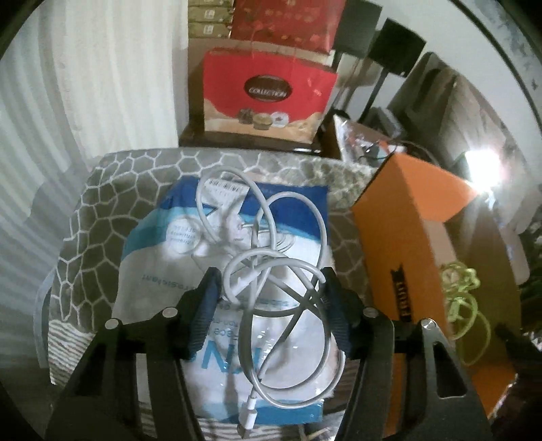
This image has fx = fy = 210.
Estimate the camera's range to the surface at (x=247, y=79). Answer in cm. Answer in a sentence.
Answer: The surface at (x=247, y=79) is at a depth of 42.2 cm.
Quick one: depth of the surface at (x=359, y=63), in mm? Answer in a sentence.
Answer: The surface at (x=359, y=63) is at a depth of 706 mm.
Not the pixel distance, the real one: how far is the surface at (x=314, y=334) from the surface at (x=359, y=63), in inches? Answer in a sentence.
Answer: The actual distance between the surface at (x=314, y=334) and the surface at (x=359, y=63) is close to 41.7 in.
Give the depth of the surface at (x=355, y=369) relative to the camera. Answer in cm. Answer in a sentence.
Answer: From the lens, the surface at (x=355, y=369) is about 14.6 cm away.
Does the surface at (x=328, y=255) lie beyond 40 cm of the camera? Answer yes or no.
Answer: No.
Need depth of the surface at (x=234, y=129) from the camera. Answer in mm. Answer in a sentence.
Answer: Seen from the camera, the surface at (x=234, y=129) lies at a depth of 555 mm.
